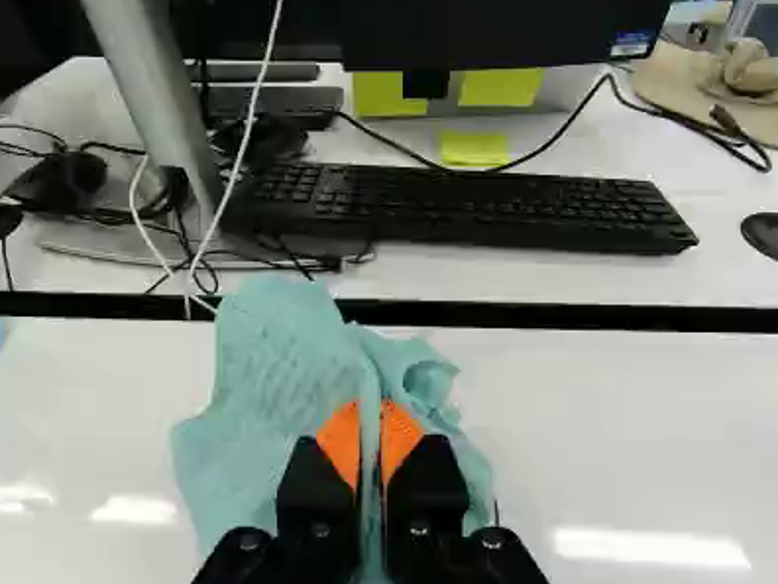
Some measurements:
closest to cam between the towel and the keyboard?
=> towel
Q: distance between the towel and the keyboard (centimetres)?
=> 32.2
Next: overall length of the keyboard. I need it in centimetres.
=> 42.7
